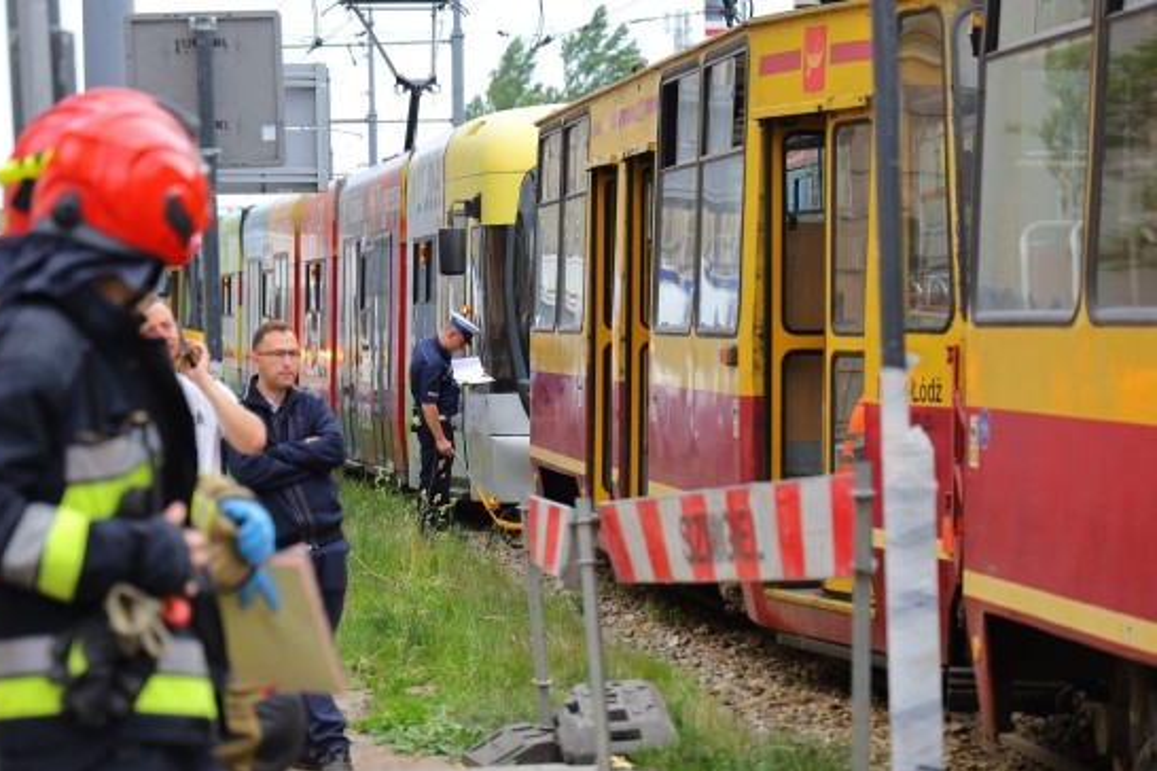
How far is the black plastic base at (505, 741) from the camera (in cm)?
1599.0
